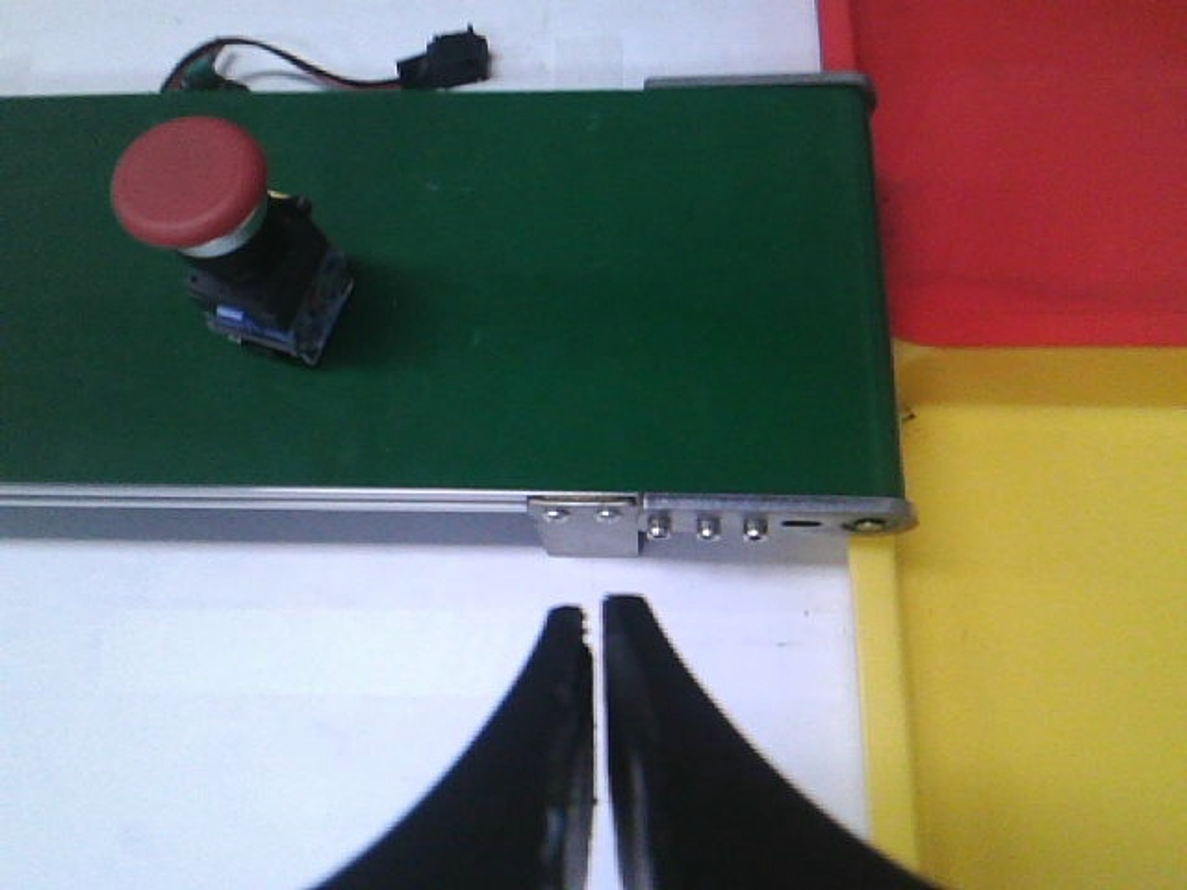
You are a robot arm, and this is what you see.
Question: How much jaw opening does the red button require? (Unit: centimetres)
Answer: 3.6 centimeters

